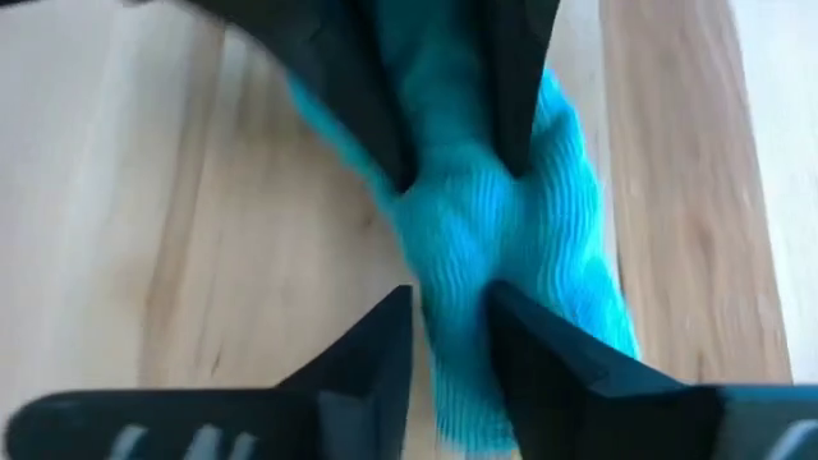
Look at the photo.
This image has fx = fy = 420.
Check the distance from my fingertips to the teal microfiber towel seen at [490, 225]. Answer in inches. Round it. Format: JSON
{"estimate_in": 1}
